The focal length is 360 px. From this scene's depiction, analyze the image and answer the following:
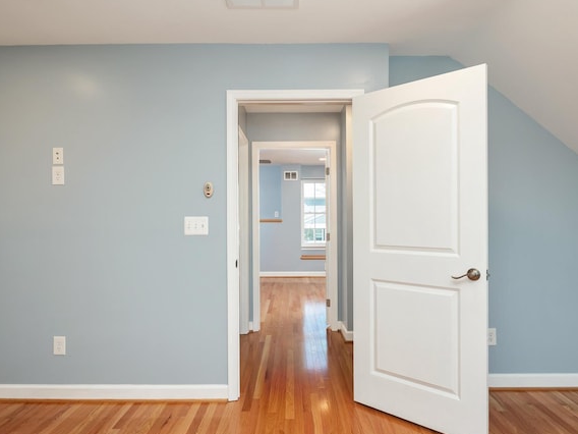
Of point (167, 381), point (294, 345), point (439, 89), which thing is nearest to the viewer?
point (439, 89)

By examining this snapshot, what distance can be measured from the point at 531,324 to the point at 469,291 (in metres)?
1.12

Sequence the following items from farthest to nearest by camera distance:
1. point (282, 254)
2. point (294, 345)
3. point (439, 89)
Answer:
point (282, 254) → point (294, 345) → point (439, 89)

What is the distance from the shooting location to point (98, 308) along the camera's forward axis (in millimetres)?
2493

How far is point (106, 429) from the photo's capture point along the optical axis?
2.12 meters

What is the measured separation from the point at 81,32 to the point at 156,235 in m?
1.41

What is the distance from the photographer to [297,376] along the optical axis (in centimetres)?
284

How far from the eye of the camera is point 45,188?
251 centimetres

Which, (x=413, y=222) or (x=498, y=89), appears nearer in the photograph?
(x=413, y=222)

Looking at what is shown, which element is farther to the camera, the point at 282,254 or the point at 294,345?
the point at 282,254

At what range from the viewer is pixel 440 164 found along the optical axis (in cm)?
206

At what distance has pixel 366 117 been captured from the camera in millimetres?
2341

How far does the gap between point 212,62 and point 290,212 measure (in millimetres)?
5545

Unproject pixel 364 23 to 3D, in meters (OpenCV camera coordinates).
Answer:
(0.47, -1.21, 2.27)

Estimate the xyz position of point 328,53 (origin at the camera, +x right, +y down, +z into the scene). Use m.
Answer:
(0.27, -1.13, 2.50)

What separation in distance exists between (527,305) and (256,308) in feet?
8.46

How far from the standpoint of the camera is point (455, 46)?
8.52 ft

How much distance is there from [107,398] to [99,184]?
1486 mm

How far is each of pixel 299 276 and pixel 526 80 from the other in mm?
5997

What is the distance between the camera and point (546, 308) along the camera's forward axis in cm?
264

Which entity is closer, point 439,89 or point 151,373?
point 439,89

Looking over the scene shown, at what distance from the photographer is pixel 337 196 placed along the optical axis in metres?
4.05

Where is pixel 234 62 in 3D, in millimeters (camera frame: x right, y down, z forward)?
(-380, -1073, 2510)
